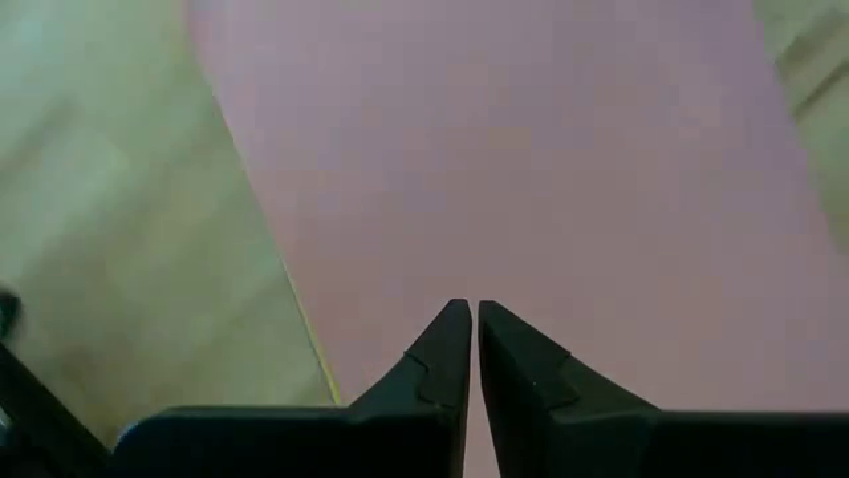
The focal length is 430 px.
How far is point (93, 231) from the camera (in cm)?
19.6
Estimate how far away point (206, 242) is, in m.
0.196
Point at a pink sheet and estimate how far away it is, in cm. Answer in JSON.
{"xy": [528, 153], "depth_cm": 19.6}
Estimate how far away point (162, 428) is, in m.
0.034
